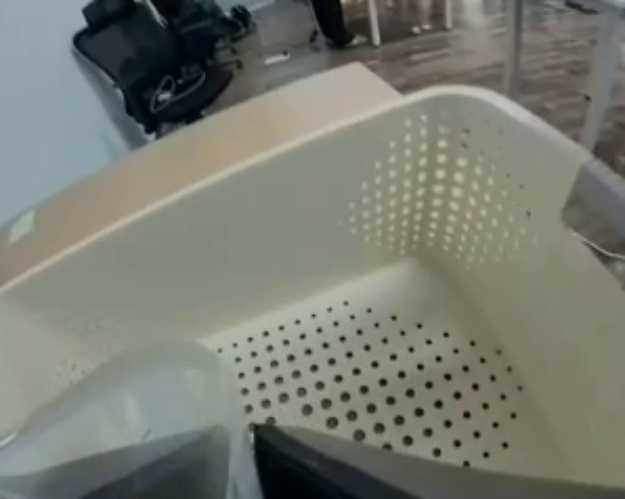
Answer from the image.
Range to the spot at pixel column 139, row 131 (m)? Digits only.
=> 1.883
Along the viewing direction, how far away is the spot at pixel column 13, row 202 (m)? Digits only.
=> 0.735
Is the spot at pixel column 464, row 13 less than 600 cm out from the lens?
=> Yes
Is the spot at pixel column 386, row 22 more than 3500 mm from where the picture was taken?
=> No
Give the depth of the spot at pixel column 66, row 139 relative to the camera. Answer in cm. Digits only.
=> 110.6
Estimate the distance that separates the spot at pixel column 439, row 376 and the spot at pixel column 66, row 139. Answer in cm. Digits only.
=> 157.9
